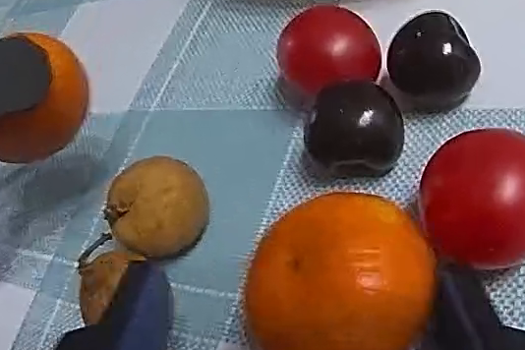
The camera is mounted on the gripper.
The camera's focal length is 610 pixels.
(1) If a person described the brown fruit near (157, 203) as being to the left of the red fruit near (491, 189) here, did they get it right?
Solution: yes
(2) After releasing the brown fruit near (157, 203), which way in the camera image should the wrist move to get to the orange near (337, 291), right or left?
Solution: right
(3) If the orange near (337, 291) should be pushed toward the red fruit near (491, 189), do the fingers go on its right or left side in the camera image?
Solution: left
